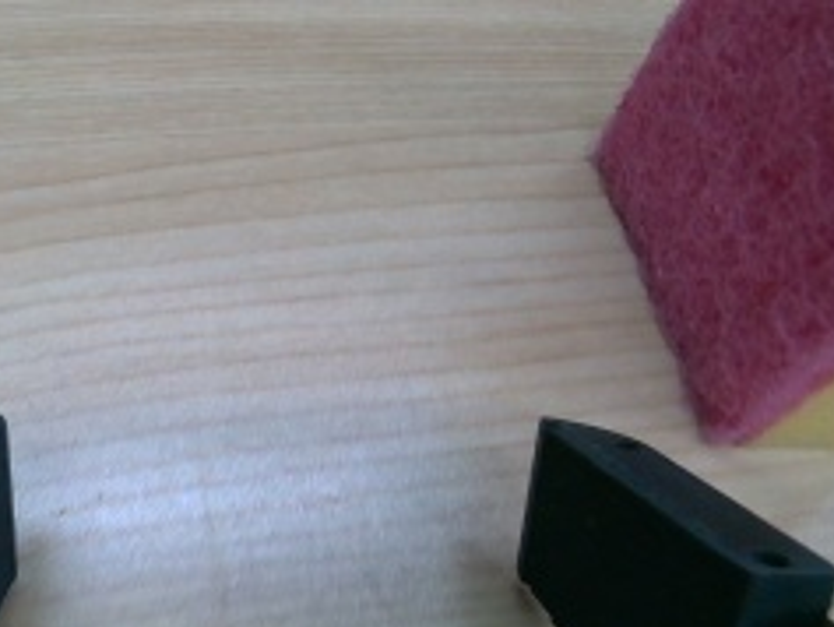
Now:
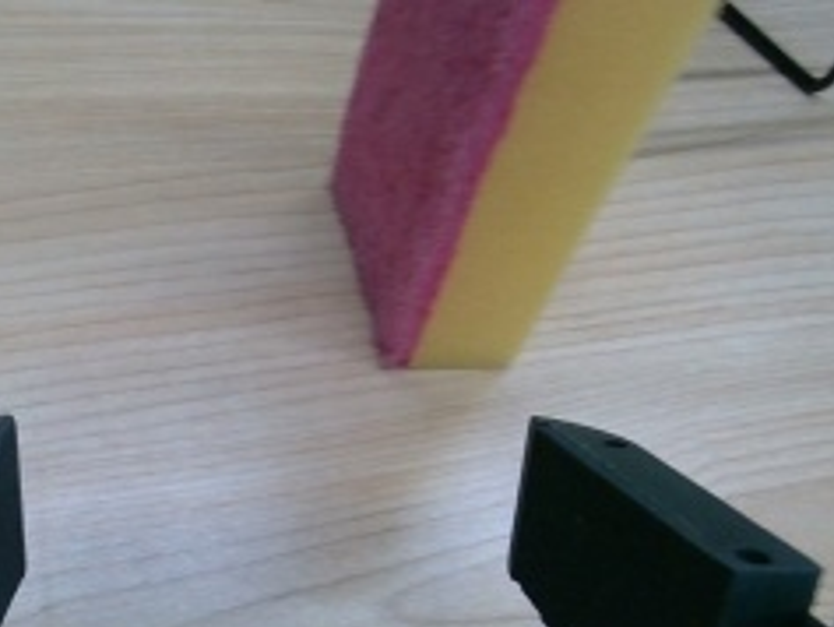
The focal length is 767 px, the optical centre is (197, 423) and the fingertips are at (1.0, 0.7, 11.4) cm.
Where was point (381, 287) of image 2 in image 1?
[692, 318]
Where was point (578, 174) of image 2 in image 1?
out of view
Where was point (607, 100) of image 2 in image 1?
out of view
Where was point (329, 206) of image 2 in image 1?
[595, 187]
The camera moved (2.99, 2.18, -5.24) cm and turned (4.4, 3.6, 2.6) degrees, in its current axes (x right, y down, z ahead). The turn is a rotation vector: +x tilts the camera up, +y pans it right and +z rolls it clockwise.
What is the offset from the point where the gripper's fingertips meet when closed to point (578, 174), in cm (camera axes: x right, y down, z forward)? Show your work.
In image 1: out of view, so can't triangulate
Depth ~ 13.1 cm
Right of the camera = (x - centre x) * depth / focal length = (578 - 197) * 13.1 / 767 = 6.5 cm
Down from the camera = (y - centre y) * depth / focal length = (174 - 423) * 13.1 / 767 = -4.3 cm
Offset = (right, down, depth) - fingertips = (6.5, -4.3, 13.1) - (1.0, 0.7, 11.4) = (5.5, -5.0, 1.7) cm
Between the fingers? no
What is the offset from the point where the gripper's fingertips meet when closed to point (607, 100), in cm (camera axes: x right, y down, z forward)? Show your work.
In image 1: out of view, so can't triangulate
Depth ~ 12.0 cm
Right of the camera = (x - centre x) * depth / focal length = (607 - 197) * 12.0 / 767 = 6.4 cm
Down from the camera = (y - centre y) * depth / focal length = (100 - 423) * 12.0 / 767 = -5.1 cm
Offset = (right, down, depth) - fingertips = (6.4, -5.1, 12.0) - (1.0, 0.7, 11.4) = (5.4, -5.8, 0.6) cm
Between the fingers? no
